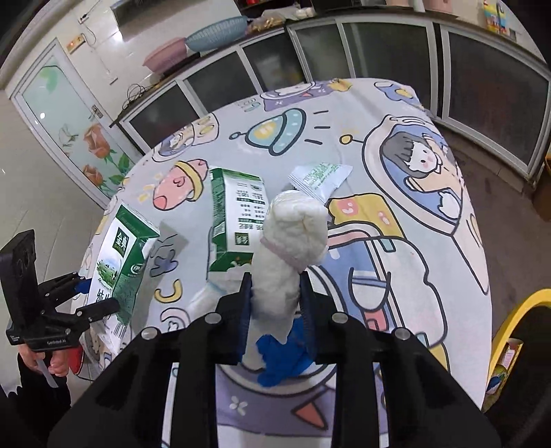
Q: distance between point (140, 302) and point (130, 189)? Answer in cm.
38.5 cm.
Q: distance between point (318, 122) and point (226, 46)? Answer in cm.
129.4 cm.
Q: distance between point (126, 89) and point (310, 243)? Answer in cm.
203.0 cm.
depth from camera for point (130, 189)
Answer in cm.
50.1 cm.
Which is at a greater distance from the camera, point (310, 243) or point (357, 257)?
Point (357, 257).
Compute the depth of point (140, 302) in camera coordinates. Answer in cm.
26.4 cm.
